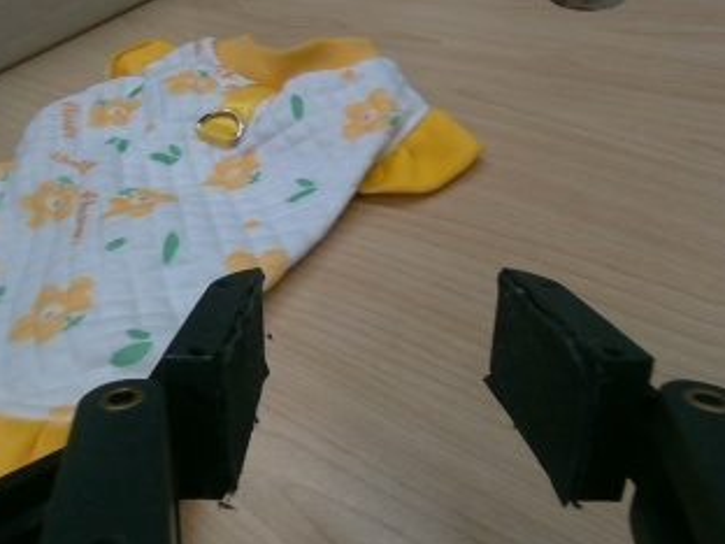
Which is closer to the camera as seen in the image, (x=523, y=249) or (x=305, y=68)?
(x=523, y=249)

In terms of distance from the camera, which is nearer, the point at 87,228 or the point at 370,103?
the point at 87,228

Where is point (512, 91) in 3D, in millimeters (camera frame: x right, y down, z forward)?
(81, -98, 279)

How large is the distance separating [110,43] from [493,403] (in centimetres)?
38.0

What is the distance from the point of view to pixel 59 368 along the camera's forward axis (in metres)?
0.154

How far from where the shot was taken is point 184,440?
0.071m

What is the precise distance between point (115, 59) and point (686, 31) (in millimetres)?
359

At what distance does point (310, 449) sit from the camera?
14.9 cm

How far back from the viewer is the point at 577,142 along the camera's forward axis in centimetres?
24.3

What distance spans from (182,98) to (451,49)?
0.168 meters

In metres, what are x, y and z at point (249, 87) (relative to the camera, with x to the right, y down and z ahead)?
(-0.060, -0.098, 0.265)

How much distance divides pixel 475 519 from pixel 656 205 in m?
0.149

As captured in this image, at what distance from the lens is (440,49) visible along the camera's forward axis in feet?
1.050

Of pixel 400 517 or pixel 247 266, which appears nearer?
pixel 400 517

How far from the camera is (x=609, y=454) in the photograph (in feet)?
0.237

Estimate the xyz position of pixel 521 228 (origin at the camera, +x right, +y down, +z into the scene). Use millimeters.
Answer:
(64, -17, 206)

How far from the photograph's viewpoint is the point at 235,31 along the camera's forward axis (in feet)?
1.197

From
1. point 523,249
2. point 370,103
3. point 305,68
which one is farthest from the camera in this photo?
point 305,68

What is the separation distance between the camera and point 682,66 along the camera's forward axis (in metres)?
0.285

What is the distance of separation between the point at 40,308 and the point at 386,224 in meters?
0.134

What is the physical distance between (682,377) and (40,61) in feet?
1.410

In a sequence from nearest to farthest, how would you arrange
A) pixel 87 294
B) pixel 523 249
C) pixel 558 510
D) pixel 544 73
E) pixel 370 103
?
pixel 558 510
pixel 87 294
pixel 523 249
pixel 370 103
pixel 544 73

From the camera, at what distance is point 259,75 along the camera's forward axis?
27.3 centimetres
